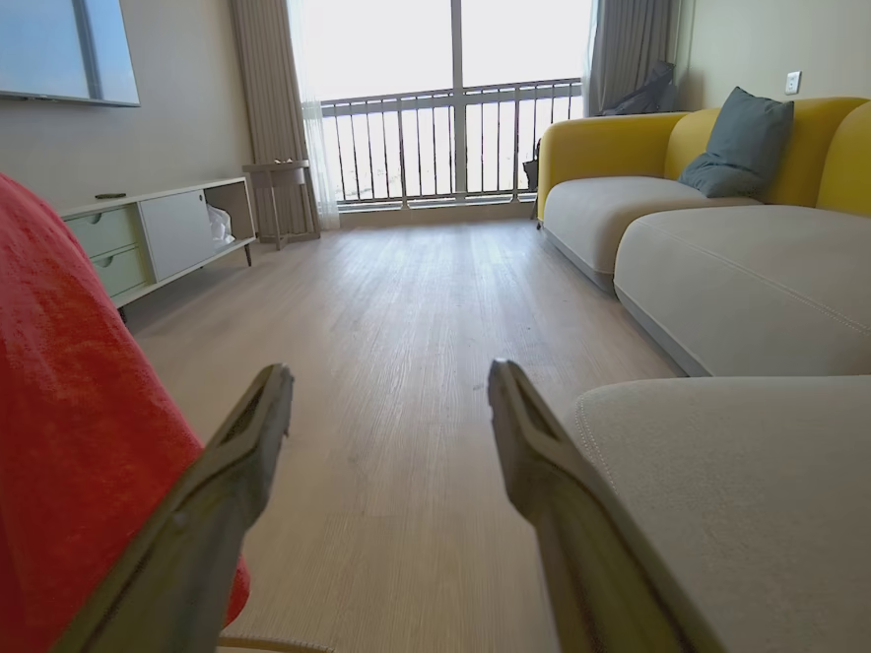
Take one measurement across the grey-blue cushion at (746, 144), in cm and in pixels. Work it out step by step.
Actual size ~ 34.5 cm
Opposite edges: (715, 197), (773, 101)
Apparent size = sqrt((773 - 715)**2 + (197 - 101)**2) = 112 px
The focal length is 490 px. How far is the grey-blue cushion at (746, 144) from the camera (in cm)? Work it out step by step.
Depth = focal length * actual size / apparent size = 490 * 34.5 / 112 = 150.9 cm
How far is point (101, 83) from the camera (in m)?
2.081
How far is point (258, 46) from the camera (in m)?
3.525
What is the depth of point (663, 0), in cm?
322.7
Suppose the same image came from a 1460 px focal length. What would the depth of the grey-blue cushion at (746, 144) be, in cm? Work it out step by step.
Depth = focal length * actual size / apparent size = 1460 * 34.5 / 112 = 449.7 cm
